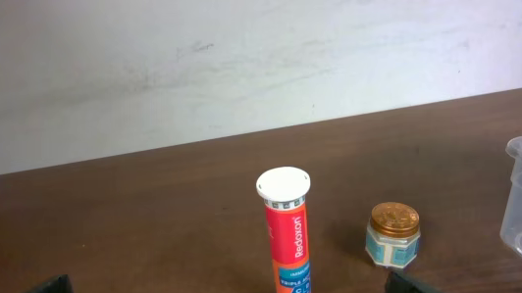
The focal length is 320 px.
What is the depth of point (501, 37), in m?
0.549
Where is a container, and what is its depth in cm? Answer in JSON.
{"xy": [284, 182], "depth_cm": 20.0}
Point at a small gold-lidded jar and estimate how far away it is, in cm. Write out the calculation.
Pixel: (392, 230)
Endpoints: (388, 265), (397, 203)
Apparent span = √((397 - 388)² + (265 - 203)²) = 63 px
Physical span ≈ 5.8 cm
Distance from the camera = focal length · physical span / apparent span = 320 · 5.8 / 63 = 29.5 cm
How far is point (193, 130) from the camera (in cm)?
63.4
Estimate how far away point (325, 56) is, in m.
0.565
